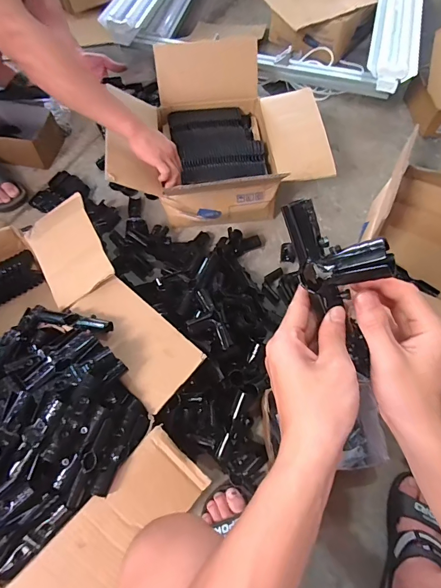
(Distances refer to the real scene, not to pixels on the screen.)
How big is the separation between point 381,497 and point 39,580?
0.58 m

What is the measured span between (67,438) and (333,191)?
0.86 meters

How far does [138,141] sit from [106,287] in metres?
0.33

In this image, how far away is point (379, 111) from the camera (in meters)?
1.19

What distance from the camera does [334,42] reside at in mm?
1213

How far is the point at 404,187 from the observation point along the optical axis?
0.92 metres

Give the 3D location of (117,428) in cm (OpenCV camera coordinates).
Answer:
(-16.4, 21.2, 60.2)

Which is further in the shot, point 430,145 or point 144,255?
point 430,145

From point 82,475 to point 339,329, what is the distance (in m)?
0.46

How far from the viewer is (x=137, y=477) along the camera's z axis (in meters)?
0.61

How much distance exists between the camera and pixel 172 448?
0.63 metres

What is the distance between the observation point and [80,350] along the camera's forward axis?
0.62 metres

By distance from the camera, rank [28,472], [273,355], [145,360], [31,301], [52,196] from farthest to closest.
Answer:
[52,196] → [31,301] → [145,360] → [28,472] → [273,355]

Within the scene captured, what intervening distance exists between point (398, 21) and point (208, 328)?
104.0 centimetres

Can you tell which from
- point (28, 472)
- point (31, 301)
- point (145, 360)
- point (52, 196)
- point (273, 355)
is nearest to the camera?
point (273, 355)

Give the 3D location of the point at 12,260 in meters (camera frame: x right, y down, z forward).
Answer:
(-0.491, -0.079, 0.900)

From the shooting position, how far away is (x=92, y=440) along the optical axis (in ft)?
1.90

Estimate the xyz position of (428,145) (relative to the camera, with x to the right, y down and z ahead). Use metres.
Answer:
(0.604, -0.431, 1.106)

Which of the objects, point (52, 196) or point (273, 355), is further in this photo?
point (52, 196)

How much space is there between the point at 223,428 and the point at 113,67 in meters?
0.95

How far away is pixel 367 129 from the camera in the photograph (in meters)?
1.14

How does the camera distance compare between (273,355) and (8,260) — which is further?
(8,260)

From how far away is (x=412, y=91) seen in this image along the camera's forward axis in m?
1.16
